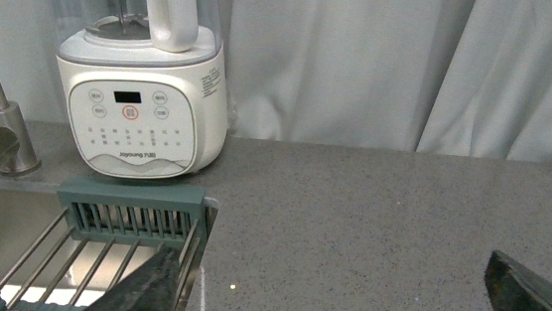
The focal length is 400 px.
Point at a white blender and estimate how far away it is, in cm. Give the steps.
Position in the image: (140, 64)
Edges: (58, 65), (221, 51)
Size in the image = √((221 - 58)² + (65 - 51)²) = 164 px
True size ≈ 19.8 cm
Distance from the camera = focal length × true size / size in the image = 400 × 19.8 / 164 = 48.3 cm
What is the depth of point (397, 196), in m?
0.58
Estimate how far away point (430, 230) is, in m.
0.51
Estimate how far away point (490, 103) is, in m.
0.66
